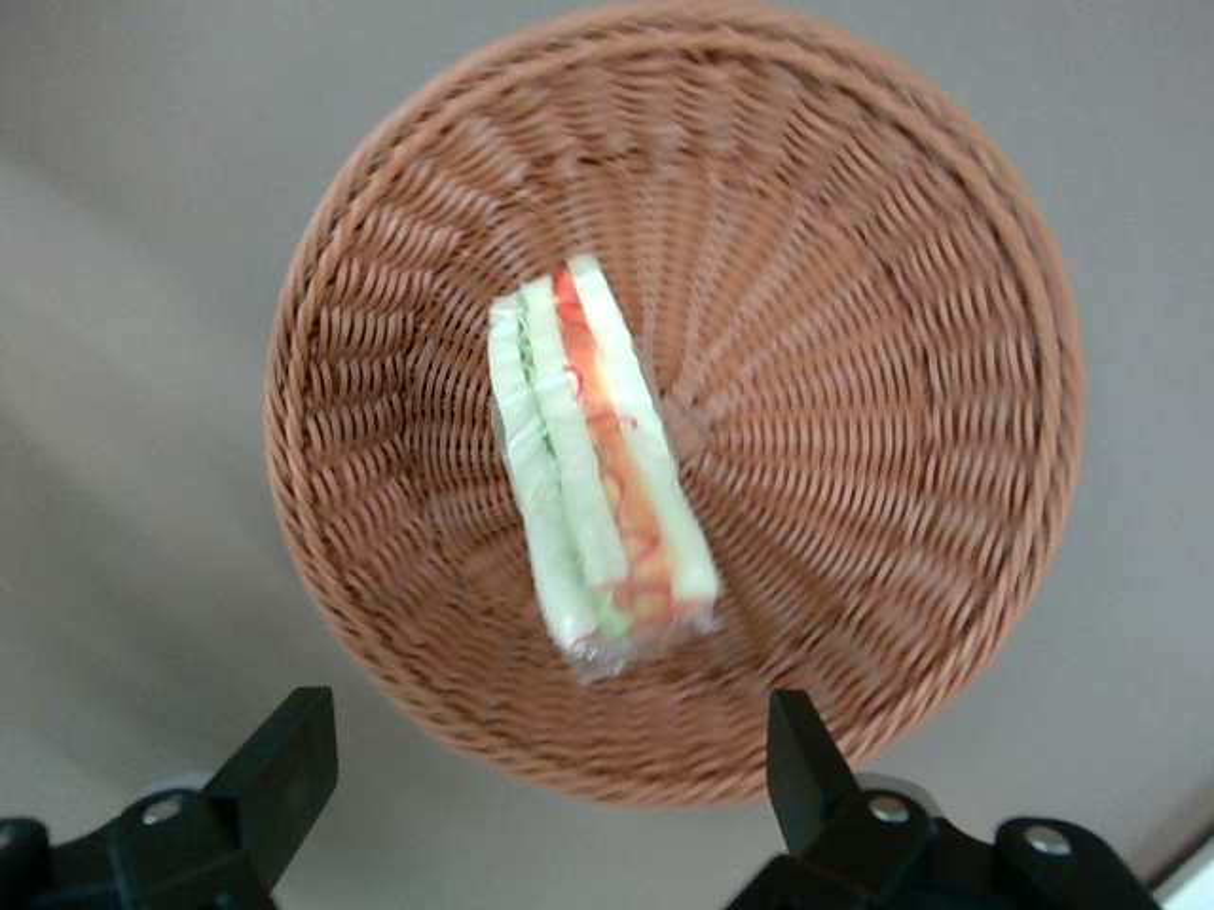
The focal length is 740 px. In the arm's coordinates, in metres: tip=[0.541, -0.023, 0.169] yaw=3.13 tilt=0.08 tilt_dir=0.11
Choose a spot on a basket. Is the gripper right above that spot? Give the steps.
Basket: at (875, 436)
Going straight down, the gripper lands at: (574, 645)
Error right in the picture ≈ 0.109 m
Error up in the picture ≈ 0.038 m
Picture right, in the arm's axes = (cos(yaw), sin(yaw)) = (cos(3.13), sin(3.13)) = (-1.000, 0.012)
Picture up, in the arm's axes = (-sin(yaw), cos(yaw)) = (-0.012, -1.000)
Move = error right × picture right + error up × picture up = 0.109 × (-1.000, 0.012) + 0.038 × (-0.012, -1.000) = (-0.109, -0.037) m
Goal = tip + move = (0.541, -0.023) + (-0.109, -0.037) = (0.432, -0.060) m
Distance to move = √((-0.109)² + (-0.037)²) = 0.115 m
Lined up (within 0.02 m)? 0.115 ≥ 0.02, so no
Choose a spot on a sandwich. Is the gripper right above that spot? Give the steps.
Sandwich: at (598, 476)
Going straight down, the gripper lands at: (574, 645)
Error right in the picture ≈ 0.005 m
Error up in the picture ≈ 0.040 m
Picture right, in the arm's axes = (cos(yaw), sin(yaw)) = (cos(3.13), sin(3.13)) = (-1.000, 0.012)
Picture up, in the arm's axes = (-sin(yaw), cos(yaw)) = (-0.012, -1.000)
Move = error right × picture right + error up × picture up = 0.005 × (-1.000, 0.012) + 0.040 × (-0.012, -1.000) = (-0.005, -0.040) m
Goal = tip + move = (0.541, -0.023) + (-0.005, -0.040) = (0.536, -0.063) m
Distance to move = √((-0.005)² + (-0.040)²) = 0.040 m
Lined up (within 0.02 m)? 0.040 ≥ 0.02, so no
